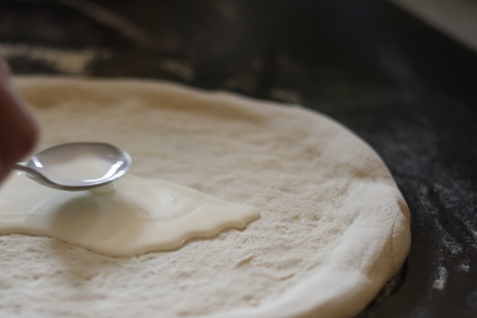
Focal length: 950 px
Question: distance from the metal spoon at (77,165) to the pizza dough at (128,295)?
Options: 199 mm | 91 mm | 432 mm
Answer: 91 mm

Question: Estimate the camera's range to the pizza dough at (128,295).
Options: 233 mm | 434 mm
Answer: 434 mm

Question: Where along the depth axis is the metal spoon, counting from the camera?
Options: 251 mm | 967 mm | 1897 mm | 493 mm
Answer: 493 mm

